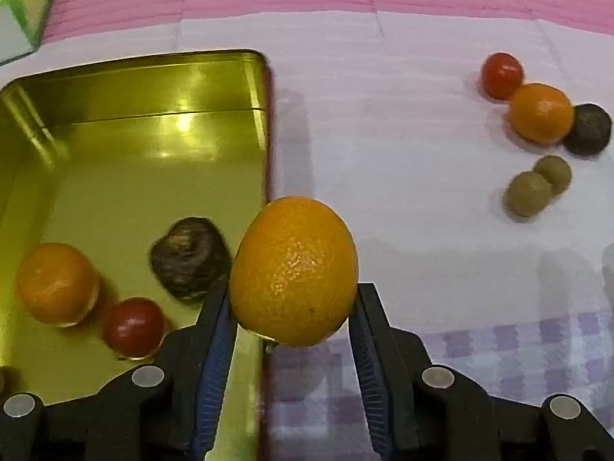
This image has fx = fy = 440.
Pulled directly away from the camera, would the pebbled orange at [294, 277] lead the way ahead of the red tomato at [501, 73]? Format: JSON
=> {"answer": "no"}
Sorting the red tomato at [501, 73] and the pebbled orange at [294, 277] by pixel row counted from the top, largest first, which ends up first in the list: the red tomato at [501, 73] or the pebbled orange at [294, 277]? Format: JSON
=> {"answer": "the pebbled orange"}
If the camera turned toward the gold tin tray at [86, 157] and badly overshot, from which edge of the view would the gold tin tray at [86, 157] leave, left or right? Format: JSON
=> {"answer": "right"}
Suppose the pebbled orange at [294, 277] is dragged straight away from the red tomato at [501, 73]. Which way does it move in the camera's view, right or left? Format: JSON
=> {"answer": "left"}
